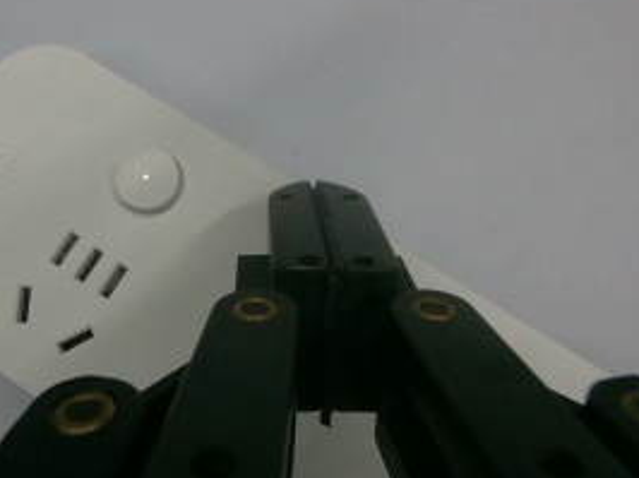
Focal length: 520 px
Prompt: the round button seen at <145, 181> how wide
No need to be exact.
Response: 15 millimetres

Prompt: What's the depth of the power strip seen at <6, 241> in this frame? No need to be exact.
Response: 112 millimetres

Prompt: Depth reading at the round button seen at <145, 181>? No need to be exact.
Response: 113 millimetres

